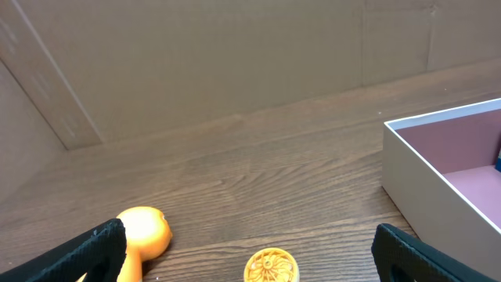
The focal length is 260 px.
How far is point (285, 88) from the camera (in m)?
0.587
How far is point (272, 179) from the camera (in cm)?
37.9
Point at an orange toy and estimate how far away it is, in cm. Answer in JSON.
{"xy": [149, 234], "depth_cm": 27.9}
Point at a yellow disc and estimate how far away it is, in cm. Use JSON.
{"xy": [272, 265], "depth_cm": 23.7}
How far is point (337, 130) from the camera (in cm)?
45.5
